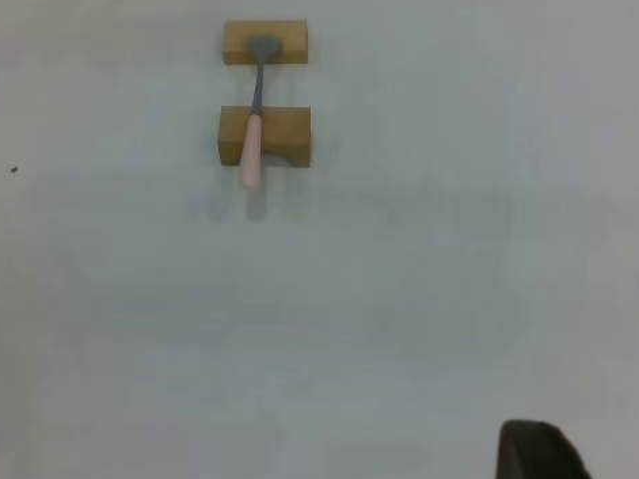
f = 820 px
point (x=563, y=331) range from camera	504 mm
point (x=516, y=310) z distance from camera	510 mm
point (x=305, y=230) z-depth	534 mm
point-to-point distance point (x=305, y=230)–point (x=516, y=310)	140 mm
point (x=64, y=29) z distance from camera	614 mm
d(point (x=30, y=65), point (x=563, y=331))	410 mm
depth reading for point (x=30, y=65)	597 mm
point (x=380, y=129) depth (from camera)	574 mm
